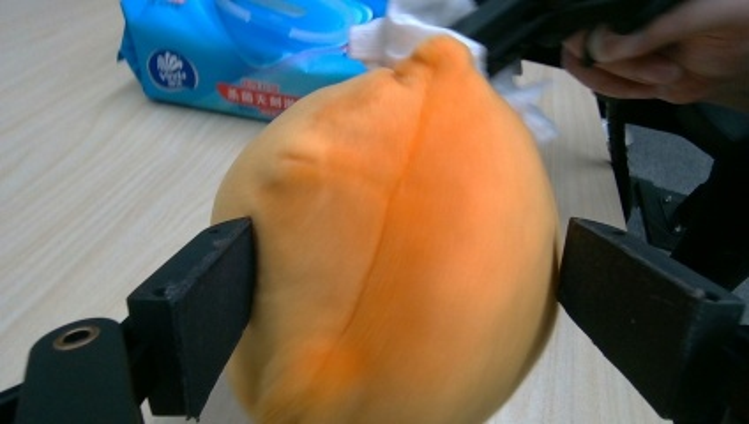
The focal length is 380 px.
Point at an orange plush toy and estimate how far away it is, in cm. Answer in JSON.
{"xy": [389, 182], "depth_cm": 8.2}
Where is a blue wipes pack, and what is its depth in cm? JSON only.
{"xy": [230, 57], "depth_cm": 24.1}
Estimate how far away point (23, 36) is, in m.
0.324
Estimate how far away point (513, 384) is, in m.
0.088
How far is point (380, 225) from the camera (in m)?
0.082
